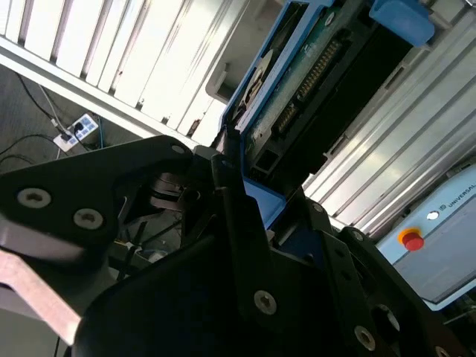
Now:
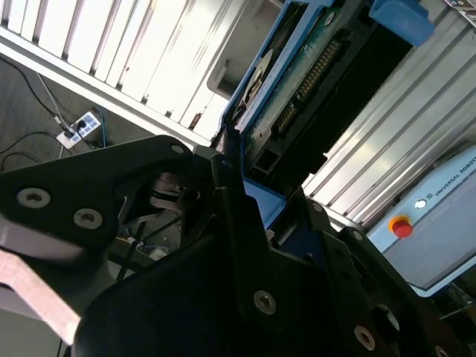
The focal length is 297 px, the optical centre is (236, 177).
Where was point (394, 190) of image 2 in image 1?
[404, 201]
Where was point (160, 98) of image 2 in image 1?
[156, 104]
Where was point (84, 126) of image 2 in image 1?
[81, 128]
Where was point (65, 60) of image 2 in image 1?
[54, 63]
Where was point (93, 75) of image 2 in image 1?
[84, 79]
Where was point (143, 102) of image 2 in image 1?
[138, 108]
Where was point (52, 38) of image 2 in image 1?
[38, 39]
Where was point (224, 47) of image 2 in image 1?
[225, 49]
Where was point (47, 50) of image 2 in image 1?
[34, 53]
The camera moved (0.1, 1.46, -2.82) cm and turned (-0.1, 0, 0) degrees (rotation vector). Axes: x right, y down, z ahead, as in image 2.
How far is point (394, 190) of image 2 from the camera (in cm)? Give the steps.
Match in image 1: (404, 201)
Lens distortion: small
With the camera's turn undone = (404, 201) rotated by (0.1, 0, 0) degrees = (404, 200)
Parallax in x = 404 − 394 = 10 px
Pixels from centre = 404 − 236 = 168 px
Depth = (focal length × move right − pixels from centre × move ahead) ÷ parallax = (297 × 0.1 − 168 × (-2.82)) ÷ 10 = (29.7 − (-473.76)) ÷ 10 = 503.46 ÷ 10 = 50.3 cm
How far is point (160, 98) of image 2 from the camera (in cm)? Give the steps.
Match in image 1: (156, 104)
Lens distortion: small
With the camera's turn undone = (156, 104) rotated by (0.1, 0, 0) degrees = (156, 103)
Parallax in y = 103 − 98 = 5 px, too small to triangulate
Estimated depth ≈ 43.9 cm
